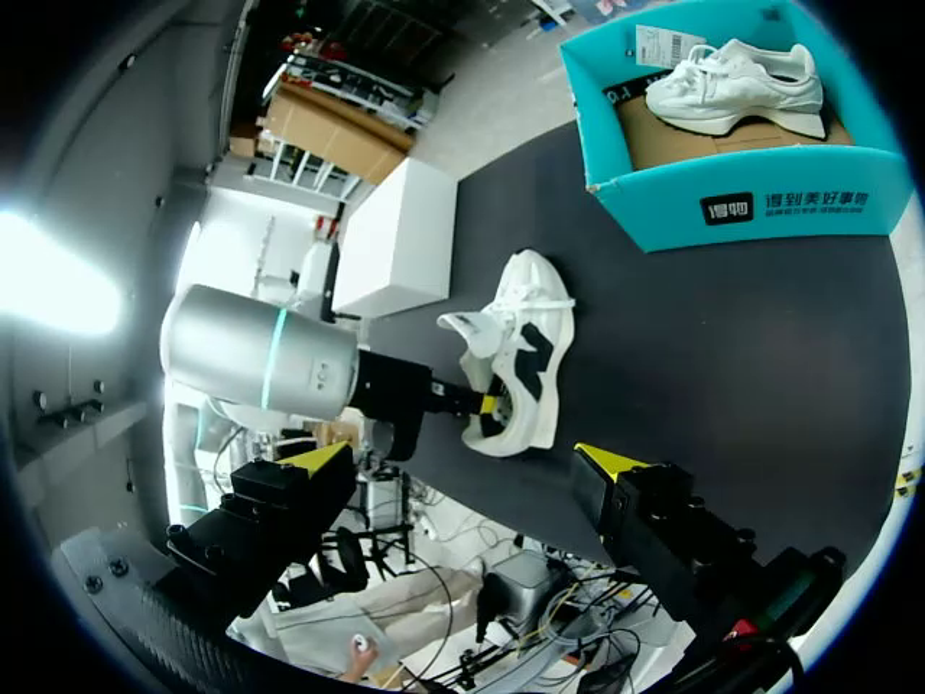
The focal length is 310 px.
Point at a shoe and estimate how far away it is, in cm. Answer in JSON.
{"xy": [518, 340], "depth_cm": 37.1}
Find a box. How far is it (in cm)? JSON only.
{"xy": [299, 122], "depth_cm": 232.1}
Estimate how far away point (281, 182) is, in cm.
380.0
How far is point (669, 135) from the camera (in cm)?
28.2
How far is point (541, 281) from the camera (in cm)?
39.2
